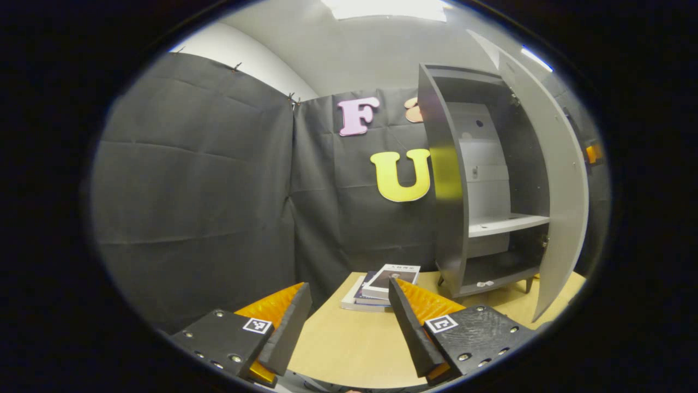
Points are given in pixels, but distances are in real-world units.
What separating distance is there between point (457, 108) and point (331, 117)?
0.83 metres

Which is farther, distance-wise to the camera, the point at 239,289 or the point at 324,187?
the point at 324,187

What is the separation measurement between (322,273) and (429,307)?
1.10 m

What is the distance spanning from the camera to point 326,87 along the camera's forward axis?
238.3cm

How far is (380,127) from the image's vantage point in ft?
3.38

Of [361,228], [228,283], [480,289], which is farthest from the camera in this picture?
[361,228]

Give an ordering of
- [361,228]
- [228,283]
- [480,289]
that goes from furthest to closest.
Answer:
1. [361,228]
2. [228,283]
3. [480,289]

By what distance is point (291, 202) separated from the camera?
1.09 m

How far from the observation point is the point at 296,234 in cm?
106.5

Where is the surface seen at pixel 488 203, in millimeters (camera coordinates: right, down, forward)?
(617, 21, 585)

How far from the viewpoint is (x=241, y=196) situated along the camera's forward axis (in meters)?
0.77

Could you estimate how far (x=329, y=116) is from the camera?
1.11 metres

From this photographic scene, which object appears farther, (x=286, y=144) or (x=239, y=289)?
(x=286, y=144)

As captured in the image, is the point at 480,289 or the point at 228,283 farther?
the point at 228,283

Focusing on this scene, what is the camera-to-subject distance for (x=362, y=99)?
1.10 metres

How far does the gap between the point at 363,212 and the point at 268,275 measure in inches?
26.96

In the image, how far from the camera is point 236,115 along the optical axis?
0.75m

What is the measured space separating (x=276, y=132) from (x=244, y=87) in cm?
46.9

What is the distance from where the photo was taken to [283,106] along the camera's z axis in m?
1.09

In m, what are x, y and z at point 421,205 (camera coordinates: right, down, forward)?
(0.404, 0.040, 0.898)

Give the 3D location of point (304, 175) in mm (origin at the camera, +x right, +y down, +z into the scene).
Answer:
(-275, -171, 1079)

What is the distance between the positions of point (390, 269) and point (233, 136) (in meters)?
1.07

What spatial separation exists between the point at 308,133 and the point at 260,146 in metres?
0.36
